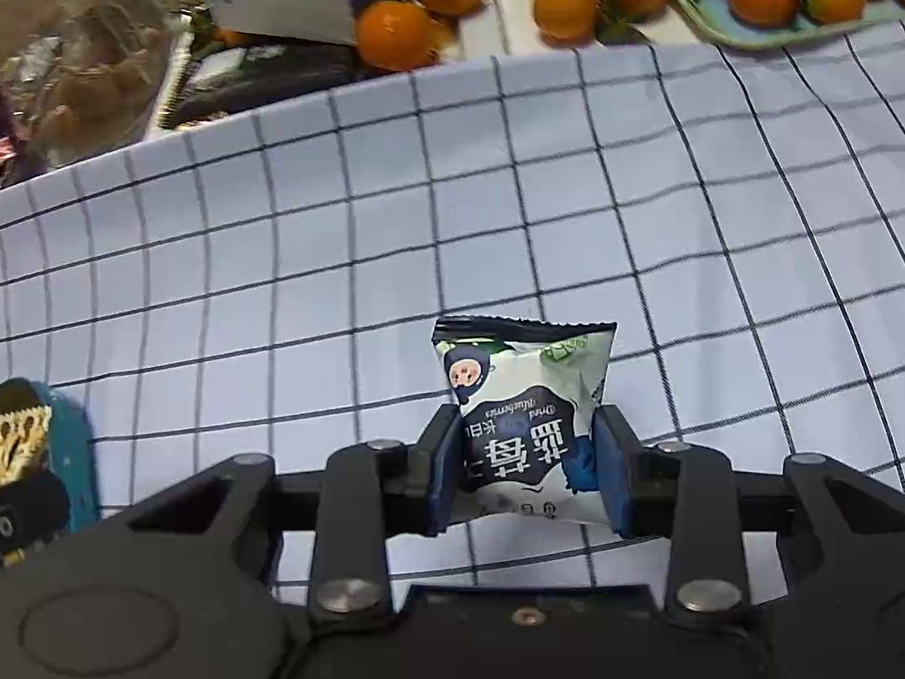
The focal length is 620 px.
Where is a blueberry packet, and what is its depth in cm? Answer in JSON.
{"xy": [526, 389], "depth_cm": 13.7}
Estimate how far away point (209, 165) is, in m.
0.285
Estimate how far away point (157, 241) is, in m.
0.288
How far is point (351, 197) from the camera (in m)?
0.291
